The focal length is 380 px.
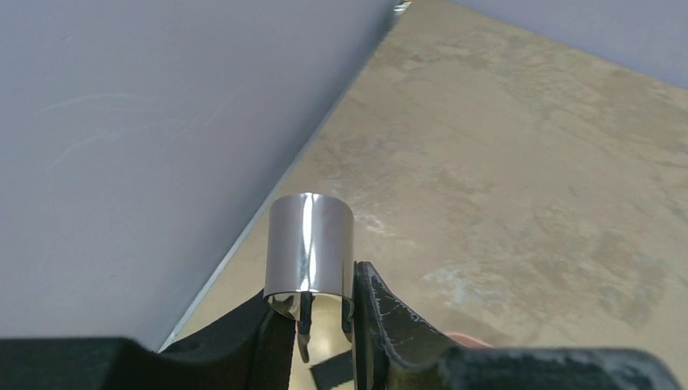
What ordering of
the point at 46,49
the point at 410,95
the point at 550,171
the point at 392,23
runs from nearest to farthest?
1. the point at 46,49
2. the point at 550,171
3. the point at 410,95
4. the point at 392,23

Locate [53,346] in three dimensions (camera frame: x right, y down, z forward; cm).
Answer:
(-2.6, 1.4, 3.4)

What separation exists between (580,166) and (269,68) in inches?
13.69

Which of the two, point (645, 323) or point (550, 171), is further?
point (550, 171)

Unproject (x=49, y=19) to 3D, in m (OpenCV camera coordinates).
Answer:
(-0.146, -0.087, 0.193)

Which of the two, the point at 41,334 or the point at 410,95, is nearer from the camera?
the point at 41,334

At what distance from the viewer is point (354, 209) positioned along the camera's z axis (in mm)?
420

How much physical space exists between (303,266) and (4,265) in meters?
0.232

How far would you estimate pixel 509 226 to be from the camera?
0.398 metres

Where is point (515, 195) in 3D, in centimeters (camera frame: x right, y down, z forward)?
(18.5, 0.1, 41.0)

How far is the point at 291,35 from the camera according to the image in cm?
37.1

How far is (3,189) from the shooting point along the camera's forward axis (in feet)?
0.689

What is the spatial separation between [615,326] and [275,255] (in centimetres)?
38.6

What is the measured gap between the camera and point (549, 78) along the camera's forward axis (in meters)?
0.464

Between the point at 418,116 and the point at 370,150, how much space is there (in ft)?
0.240

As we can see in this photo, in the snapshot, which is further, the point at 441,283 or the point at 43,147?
the point at 441,283

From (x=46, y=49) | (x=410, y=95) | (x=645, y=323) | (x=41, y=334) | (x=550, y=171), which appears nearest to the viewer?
(x=46, y=49)

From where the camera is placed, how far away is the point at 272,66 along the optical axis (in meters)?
0.369

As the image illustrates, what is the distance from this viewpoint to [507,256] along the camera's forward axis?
0.387 metres

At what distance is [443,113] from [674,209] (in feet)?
0.858

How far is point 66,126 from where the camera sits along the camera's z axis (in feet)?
0.740

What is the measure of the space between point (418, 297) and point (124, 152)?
28.5 cm

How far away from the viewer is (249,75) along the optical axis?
0.346m
